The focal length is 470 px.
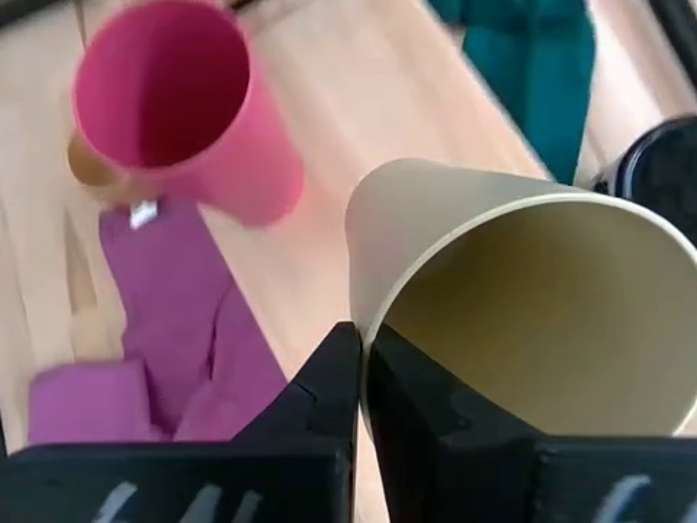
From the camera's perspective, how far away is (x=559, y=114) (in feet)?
1.254

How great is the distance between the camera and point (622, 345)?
120 millimetres

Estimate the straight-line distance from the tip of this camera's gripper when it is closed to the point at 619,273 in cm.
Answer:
6.5

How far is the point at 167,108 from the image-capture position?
231 mm

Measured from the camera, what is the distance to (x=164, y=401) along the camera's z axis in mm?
429

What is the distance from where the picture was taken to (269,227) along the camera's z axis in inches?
11.77

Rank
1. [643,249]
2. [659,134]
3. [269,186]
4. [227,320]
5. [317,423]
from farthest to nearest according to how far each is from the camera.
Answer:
[227,320], [659,134], [269,186], [643,249], [317,423]

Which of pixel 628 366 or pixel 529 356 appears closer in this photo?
pixel 628 366

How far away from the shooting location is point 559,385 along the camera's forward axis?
12.9 cm

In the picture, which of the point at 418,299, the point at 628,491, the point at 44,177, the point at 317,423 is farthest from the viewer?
the point at 44,177

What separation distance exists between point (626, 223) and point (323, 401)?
7.7cm

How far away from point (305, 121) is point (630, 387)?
9.70 inches

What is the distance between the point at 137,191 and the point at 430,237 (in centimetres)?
40.3

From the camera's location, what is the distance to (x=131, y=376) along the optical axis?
435 millimetres

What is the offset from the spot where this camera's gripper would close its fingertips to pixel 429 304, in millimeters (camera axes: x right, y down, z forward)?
(26, -2, 71)

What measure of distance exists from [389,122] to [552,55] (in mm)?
187

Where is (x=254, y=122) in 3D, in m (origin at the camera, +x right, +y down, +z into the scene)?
(-0.039, -0.057, 0.192)

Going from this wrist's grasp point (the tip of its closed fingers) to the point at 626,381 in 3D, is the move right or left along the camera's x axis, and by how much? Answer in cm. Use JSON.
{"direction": "right", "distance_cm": 6.2}

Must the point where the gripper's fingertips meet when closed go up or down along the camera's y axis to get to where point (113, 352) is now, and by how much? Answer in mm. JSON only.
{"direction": "down", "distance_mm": 71}

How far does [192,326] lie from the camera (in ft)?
1.428

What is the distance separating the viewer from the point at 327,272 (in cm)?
29.3

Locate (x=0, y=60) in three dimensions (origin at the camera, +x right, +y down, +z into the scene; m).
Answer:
(-0.406, -0.235, 0.520)

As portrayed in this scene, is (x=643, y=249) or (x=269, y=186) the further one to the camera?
(x=269, y=186)

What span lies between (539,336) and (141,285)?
40.2 cm

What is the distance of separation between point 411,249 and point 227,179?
0.438 feet

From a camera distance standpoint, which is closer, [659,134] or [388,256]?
[388,256]

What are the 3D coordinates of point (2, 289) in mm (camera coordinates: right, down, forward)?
(-370, 30, 478)
